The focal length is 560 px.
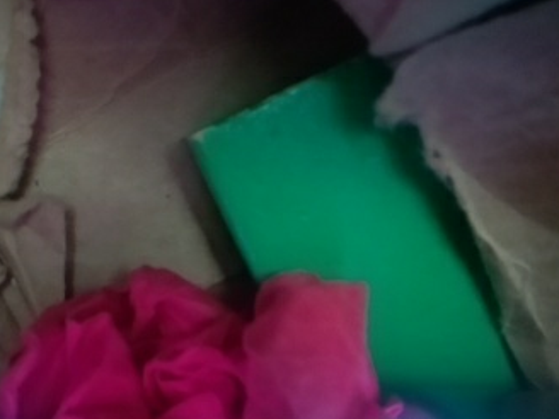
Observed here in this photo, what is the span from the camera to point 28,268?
0.070 m

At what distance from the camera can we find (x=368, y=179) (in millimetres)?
76

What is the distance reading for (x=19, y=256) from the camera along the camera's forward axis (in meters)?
0.069

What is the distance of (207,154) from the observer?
74 mm

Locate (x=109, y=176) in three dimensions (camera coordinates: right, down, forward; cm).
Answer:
(-2.3, -0.5, 7.4)

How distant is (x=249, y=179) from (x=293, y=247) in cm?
1.1

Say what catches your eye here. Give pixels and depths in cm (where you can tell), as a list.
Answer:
- flat green block (353, 242): 7.6 cm
- red paper (183, 394)

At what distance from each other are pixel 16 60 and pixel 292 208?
0.134 feet

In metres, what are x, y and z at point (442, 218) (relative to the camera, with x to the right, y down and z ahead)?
(0.021, 0.001, 0.078)

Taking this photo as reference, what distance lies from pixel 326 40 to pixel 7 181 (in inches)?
1.93

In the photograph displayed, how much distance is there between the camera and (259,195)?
7.5 cm

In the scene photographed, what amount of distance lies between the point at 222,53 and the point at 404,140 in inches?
1.07

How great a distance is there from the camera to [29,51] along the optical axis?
0.070 meters

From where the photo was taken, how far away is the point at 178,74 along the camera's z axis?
77 mm

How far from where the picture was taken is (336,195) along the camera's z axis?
76 millimetres
